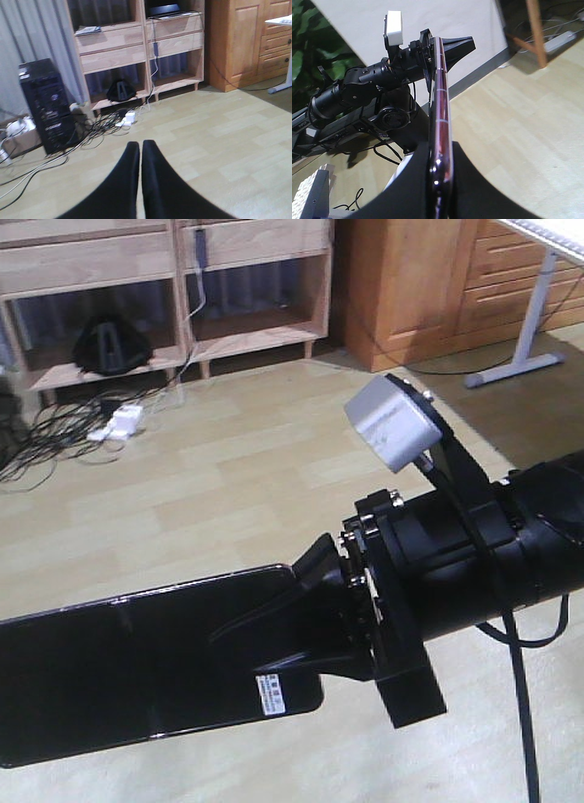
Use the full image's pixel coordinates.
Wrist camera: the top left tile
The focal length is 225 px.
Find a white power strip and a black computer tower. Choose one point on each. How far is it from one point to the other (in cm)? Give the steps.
White power strip: pixel (127, 119), depth ≈ 194.5 cm
Black computer tower: pixel (45, 105), depth ≈ 154.0 cm
Offset in the image plane ≈ 55.0 cm
Depth offset = 194.5 − 154.0 = 40.5 cm
Distance = √(offset in the image plane² + depth offset²) = √(55.0² + 40.5²) = 68.3 cm
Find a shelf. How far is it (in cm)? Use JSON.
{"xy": [114, 55], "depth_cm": 190.0}
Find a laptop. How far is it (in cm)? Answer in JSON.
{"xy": [166, 9], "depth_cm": 207.7}
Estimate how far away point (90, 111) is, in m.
2.035
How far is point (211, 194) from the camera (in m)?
1.195
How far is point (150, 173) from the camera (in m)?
0.085
